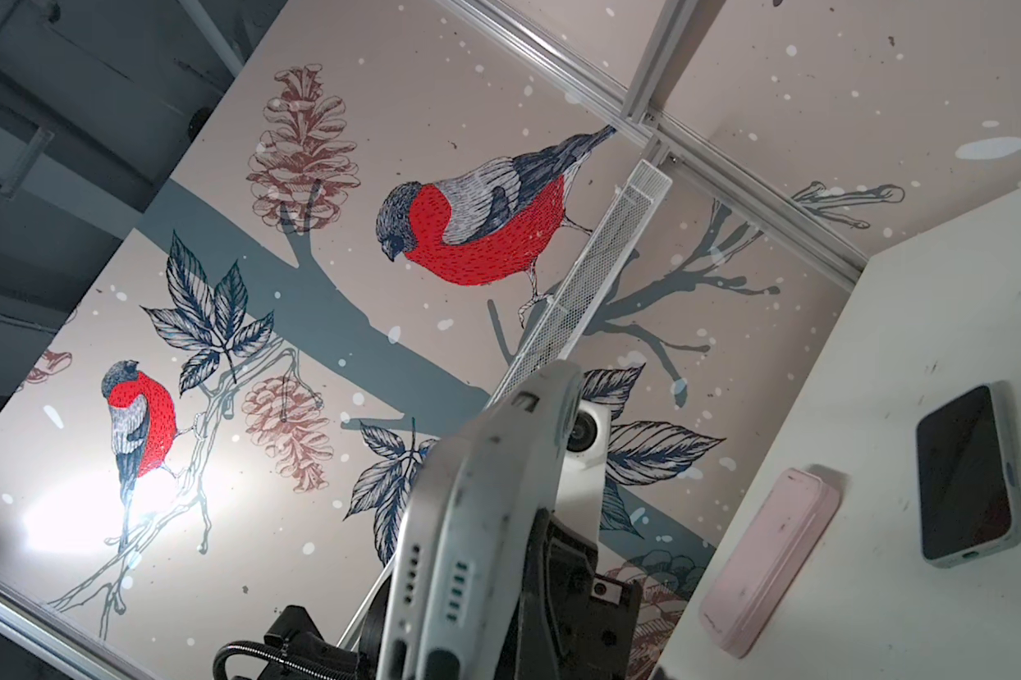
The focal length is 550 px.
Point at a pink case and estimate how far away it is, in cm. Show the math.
Pixel: (792, 519)
Endpoints: (715, 641), (817, 478)
Span in the image = sqrt((817 - 715)^2 + (641 - 478)^2) = 192 px
Physical span: about 19.8 cm
Distance from the camera = focal length * physical span / span in the image = 550 * 19.8 / 192 = 56.7 cm
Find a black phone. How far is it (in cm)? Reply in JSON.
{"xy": [972, 513], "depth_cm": 42.1}
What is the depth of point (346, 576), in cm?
79.8
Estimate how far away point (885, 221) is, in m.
0.766
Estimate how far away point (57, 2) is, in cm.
239.8
